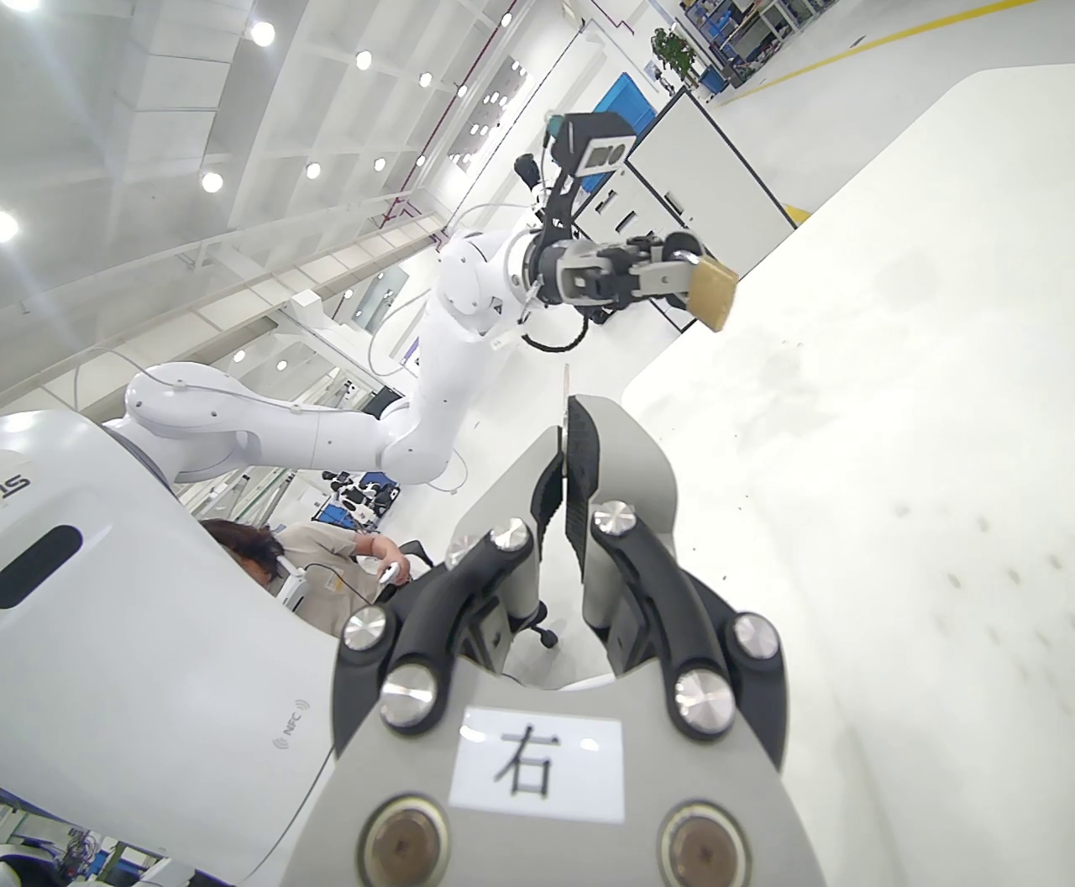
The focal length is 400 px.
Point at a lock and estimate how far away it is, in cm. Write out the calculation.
Pixel: (715, 290)
Edge pixels: (703, 324), (719, 263)
Size in pixels = sqrt((719 - 703)^2 + (324 - 263)^2) = 63 px
True size: about 4.0 cm
Distance = focal length * true size / size in pixels = 400 * 4.0 / 63 = 25.4 cm
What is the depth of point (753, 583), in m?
0.269
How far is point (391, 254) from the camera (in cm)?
540.8
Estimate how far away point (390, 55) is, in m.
3.864
